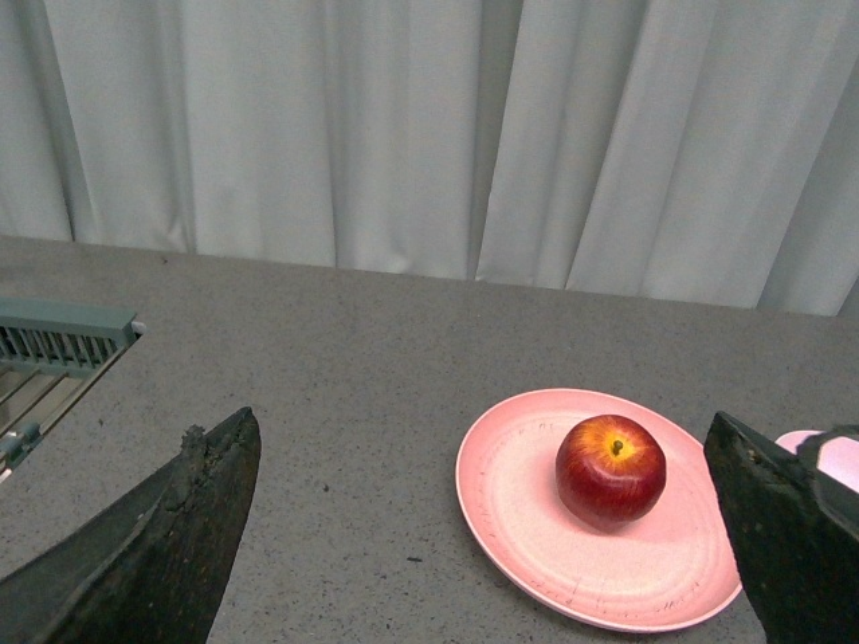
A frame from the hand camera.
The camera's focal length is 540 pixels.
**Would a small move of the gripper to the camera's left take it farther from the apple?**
Yes

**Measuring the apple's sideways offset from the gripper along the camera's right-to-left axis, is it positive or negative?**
Negative

